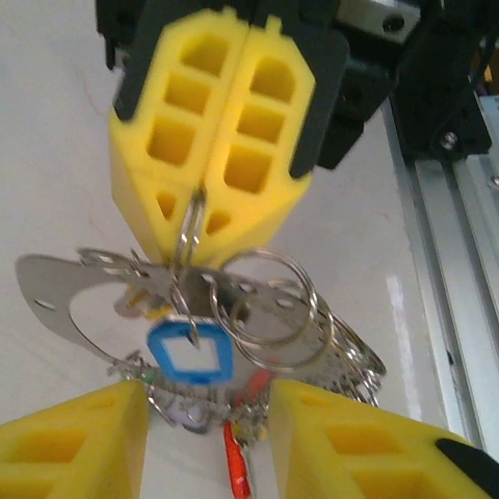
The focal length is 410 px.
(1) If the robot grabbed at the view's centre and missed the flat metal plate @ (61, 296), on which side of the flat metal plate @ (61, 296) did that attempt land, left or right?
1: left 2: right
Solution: 2: right
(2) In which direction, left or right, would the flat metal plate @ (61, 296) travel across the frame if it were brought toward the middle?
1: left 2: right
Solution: 2: right
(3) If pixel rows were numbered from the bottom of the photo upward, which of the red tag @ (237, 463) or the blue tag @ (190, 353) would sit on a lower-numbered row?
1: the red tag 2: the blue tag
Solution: 1: the red tag
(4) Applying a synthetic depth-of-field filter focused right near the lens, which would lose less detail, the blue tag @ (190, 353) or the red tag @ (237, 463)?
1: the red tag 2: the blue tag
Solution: 2: the blue tag
